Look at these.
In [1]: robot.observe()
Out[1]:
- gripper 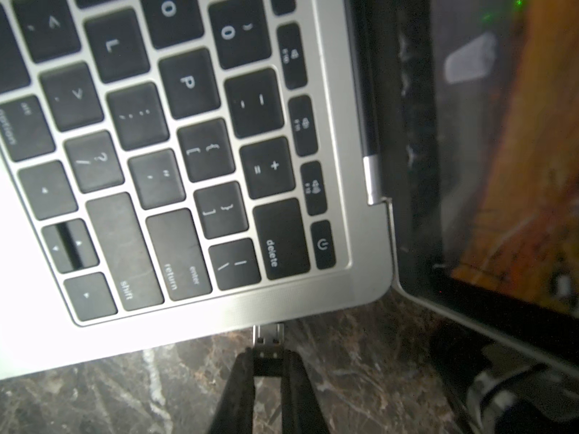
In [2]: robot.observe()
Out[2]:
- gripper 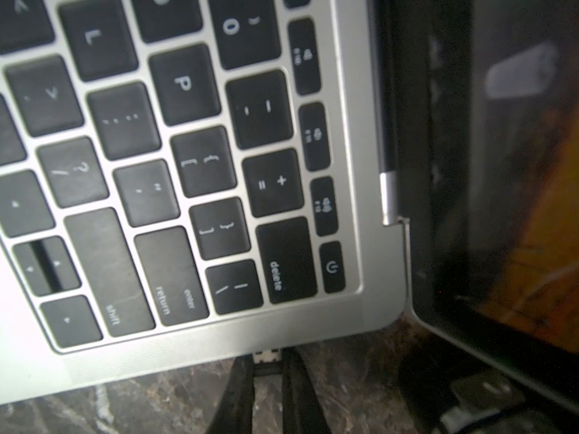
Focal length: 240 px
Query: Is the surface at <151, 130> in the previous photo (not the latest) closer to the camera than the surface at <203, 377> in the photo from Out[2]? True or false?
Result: true
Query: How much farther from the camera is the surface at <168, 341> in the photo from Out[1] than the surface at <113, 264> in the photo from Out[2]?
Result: 2.0 cm
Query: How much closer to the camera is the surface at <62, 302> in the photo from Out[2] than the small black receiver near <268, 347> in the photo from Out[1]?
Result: 2.5 cm
